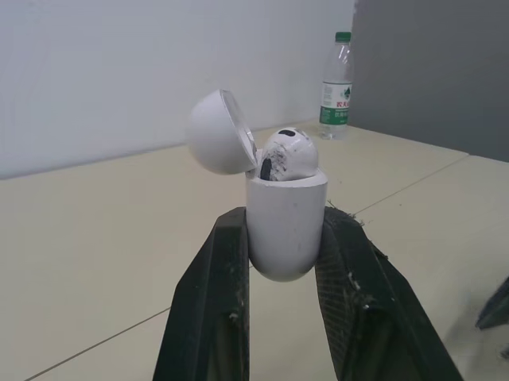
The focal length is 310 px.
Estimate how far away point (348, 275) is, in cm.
6.4
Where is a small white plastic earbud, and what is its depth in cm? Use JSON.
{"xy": [289, 154], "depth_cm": 7.5}
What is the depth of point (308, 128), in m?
0.804
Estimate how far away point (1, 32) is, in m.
0.436
